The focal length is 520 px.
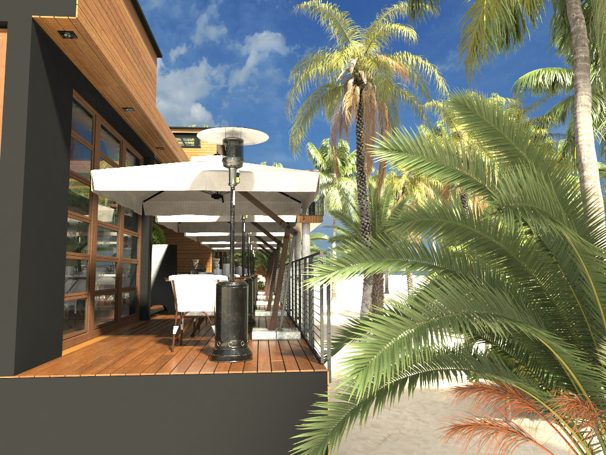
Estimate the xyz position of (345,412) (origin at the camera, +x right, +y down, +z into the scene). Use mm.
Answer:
(305, 1381, 3727)

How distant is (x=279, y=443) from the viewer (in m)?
4.27

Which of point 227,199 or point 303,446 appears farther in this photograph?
point 227,199

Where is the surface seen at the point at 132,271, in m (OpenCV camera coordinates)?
(-2.80, 0.89, 8.60)

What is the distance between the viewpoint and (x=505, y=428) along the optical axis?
4.23 m

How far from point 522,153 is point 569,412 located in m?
2.23

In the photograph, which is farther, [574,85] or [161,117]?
[574,85]

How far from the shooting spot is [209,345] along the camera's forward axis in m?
5.89

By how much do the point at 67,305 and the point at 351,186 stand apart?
4619 centimetres

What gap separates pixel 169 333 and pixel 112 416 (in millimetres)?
2830

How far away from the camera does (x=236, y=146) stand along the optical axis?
16.5ft

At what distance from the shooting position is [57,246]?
16.5 ft

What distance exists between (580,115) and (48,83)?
10.2 metres

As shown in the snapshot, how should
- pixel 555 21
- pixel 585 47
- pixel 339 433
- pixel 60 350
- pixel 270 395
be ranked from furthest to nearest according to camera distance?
pixel 555 21 → pixel 585 47 → pixel 60 350 → pixel 270 395 → pixel 339 433

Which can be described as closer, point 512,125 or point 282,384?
point 282,384

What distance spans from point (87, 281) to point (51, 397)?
2369 millimetres

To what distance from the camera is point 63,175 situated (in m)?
5.18

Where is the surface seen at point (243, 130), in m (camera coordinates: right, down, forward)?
(-0.57, -0.83, 5.04)

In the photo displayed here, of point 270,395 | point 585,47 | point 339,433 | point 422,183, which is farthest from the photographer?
point 422,183

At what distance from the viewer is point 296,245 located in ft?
94.3

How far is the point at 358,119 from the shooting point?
20.4m

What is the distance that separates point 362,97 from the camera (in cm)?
2053

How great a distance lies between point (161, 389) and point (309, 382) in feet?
3.94
